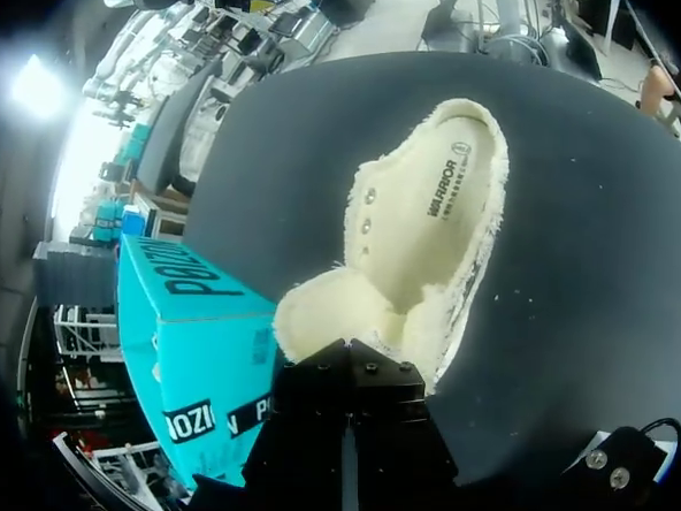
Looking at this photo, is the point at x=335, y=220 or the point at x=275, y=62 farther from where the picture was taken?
point at x=275, y=62
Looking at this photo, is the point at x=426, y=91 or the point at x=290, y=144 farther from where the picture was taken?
point at x=290, y=144
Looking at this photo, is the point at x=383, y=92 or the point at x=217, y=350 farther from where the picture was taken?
point at x=383, y=92
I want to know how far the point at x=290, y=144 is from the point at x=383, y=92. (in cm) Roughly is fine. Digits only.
15
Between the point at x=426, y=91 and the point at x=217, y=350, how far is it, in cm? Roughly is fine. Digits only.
36
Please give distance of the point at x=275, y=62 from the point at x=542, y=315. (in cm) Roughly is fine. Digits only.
235
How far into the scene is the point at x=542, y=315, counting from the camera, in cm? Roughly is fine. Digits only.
15
